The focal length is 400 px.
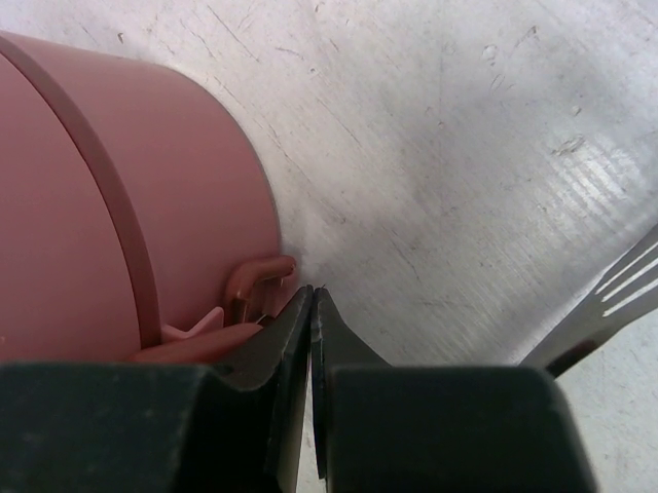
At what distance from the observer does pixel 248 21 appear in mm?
140

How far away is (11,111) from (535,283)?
139 millimetres

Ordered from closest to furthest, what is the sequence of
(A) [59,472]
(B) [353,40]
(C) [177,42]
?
1. (A) [59,472]
2. (B) [353,40]
3. (C) [177,42]

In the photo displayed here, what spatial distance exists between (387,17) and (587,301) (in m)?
0.105

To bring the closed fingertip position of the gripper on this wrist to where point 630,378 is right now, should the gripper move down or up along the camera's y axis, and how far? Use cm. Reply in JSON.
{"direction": "down", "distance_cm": 2.2}

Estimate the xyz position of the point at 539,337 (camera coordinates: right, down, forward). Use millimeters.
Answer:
(67, 27, 128)

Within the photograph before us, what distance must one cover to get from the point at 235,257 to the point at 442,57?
8.6 cm

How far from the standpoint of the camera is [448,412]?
1.25 inches

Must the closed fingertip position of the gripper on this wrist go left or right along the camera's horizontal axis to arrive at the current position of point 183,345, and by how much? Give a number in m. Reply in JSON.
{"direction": "left", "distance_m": 0.027}

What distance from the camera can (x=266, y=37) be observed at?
0.139 metres

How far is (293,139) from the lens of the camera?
0.474ft

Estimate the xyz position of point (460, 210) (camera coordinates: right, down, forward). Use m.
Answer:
(0.042, -0.014, 0.128)

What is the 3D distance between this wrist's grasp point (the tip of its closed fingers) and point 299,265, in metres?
0.014

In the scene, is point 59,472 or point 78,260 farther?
point 78,260

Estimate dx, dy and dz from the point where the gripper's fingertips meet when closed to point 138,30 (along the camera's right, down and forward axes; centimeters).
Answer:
(-7.0, -10.5, 0.9)

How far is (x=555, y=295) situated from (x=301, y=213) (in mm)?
89

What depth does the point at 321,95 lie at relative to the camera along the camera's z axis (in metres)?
0.136

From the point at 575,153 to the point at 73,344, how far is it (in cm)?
13.2

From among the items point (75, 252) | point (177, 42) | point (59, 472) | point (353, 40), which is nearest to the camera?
point (59, 472)

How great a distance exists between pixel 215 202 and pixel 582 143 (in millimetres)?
105

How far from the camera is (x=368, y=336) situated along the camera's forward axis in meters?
0.152

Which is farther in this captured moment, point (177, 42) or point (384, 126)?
point (177, 42)

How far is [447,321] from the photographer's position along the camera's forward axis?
0.456 feet

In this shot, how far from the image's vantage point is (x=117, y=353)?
0.085m

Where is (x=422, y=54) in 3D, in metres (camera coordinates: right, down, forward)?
(0.028, -0.060, 0.122)

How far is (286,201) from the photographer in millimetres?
152

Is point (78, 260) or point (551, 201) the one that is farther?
point (551, 201)
